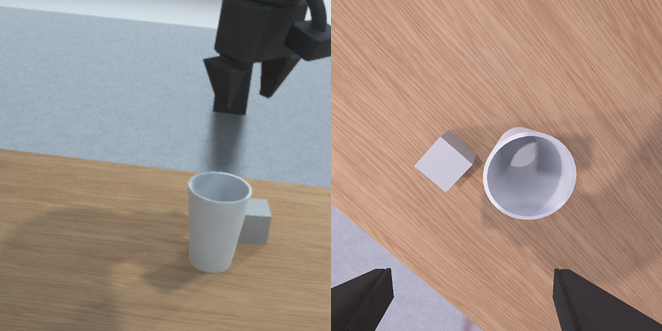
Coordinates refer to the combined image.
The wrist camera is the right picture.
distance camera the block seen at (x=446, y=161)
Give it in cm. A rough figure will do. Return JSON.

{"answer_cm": 23}

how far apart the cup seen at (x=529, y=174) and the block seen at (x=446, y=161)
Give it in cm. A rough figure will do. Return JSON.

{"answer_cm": 9}

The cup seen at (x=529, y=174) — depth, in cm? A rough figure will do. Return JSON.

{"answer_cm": 25}

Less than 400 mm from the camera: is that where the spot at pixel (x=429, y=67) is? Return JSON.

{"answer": true}

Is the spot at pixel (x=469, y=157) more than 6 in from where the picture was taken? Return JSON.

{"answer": true}

